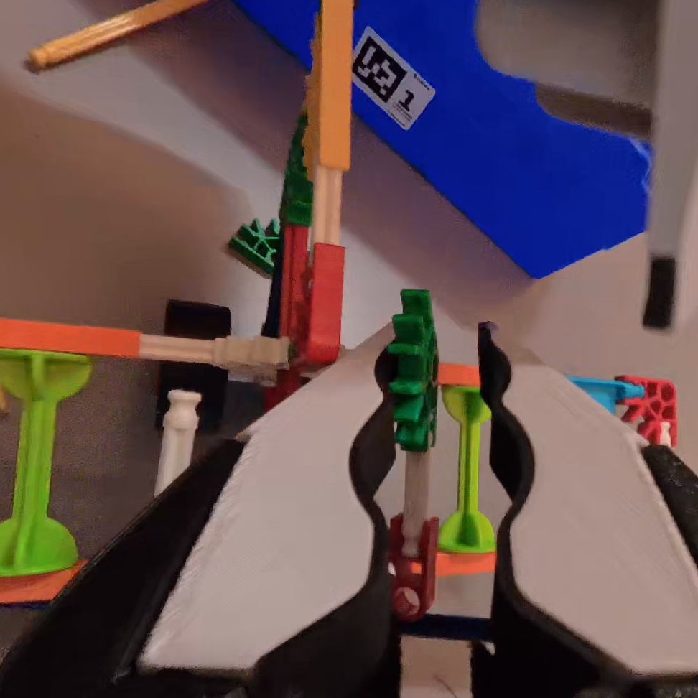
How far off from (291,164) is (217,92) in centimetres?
13.3

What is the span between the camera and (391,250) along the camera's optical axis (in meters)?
0.291

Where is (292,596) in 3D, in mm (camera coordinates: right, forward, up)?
(-6, 70, -30)

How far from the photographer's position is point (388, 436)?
0.104m

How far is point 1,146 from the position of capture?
0.229m

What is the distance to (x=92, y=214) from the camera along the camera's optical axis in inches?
9.22

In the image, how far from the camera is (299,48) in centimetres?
29.8

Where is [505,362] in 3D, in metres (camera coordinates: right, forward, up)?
(0.033, 0.114, -0.003)

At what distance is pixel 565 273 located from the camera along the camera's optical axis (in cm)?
34.6

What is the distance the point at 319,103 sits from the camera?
0.134 m

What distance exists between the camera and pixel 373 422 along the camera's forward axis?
0.330 ft

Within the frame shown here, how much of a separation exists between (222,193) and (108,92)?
0.054m
